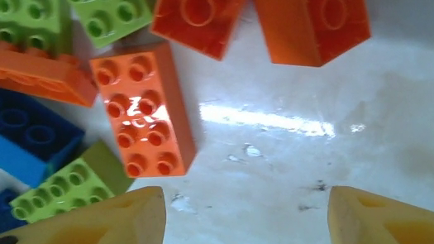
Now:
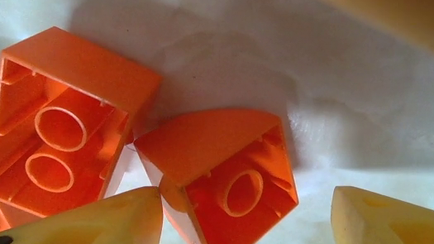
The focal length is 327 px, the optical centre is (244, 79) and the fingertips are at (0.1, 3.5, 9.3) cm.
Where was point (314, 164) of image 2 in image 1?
[379, 14]
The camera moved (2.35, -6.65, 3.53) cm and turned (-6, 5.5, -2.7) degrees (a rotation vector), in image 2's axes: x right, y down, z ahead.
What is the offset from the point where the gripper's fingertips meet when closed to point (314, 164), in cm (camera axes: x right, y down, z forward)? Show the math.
In image 1: (379, 14)
Lens distortion: small
With the camera's turn undone = (379, 14) rotated by (6, -5.5, 2.7) degrees = (350, -14)
Shift in y = -14 - 164 = -178 px
Pixels from centre = -14 - 79 = -93 px
Depth = (focal length * move down - pixels from centre * move ahead) / shift = (327 * (-6.65) - (-93) * 3.53) / (-178) = (-2174.55 - (-328.29)) / (-178) = -1846.26 / (-178) = 10.4 cm
Right of the camera = (x - centre x) * depth / focal length = (314 - 244) * 10.4 / 327 = 2.2 cm
Down from the camera = (y - centre y) * depth / focal length = (164 - 79) * 10.4 / 327 = 2.7 cm
From the fingertips = (right, down, depth) - fingertips = (2.2, 2.7, 10.4) - (0.1, 3.5, 9.3) = (2.1, -0.8, 1.1) cm
Is that point where the fingertips would close? maybe
